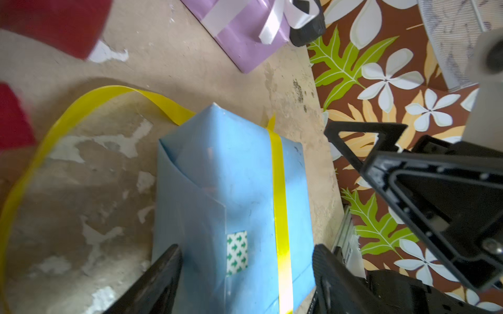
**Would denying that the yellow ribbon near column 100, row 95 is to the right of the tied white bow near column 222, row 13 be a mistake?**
no

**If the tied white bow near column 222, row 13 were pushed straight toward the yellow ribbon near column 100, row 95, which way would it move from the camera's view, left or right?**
left

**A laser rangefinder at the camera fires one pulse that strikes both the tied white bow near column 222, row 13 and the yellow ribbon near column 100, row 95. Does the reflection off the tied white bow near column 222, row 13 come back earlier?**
no

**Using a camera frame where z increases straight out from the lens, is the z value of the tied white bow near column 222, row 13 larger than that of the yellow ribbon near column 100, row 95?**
yes

